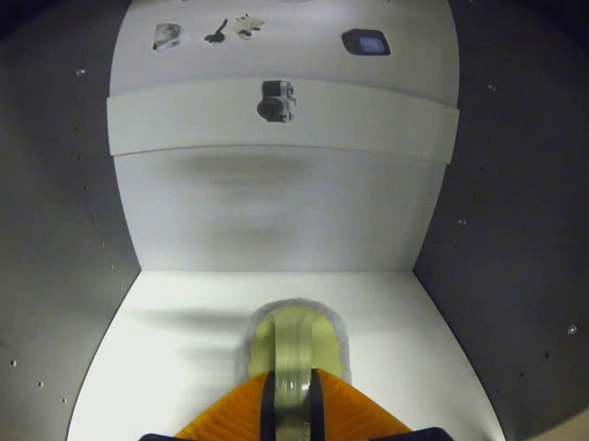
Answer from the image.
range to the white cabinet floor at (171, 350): 18.6 cm
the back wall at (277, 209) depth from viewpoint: 26.7 cm
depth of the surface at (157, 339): 19.5 cm
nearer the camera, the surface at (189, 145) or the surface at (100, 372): the surface at (100, 372)
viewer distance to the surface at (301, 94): 21.9 cm
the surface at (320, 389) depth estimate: 10.7 cm
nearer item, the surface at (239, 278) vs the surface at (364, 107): the surface at (364, 107)
